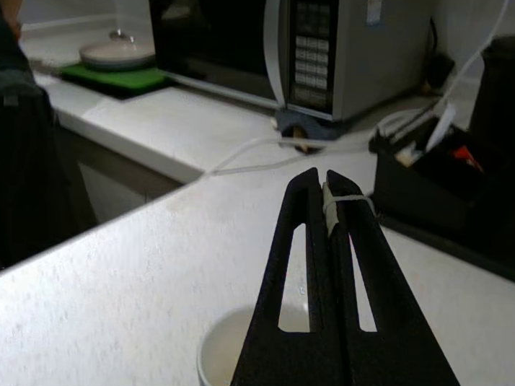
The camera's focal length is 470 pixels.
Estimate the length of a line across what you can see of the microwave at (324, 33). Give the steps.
Real span ≈ 56.3 cm
Edges: (153, 33), (428, 33)
Apparent span = 428 - 153 = 275 px
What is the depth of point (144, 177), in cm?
86.2
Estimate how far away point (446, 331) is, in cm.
43.3
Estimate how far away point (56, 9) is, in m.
1.471
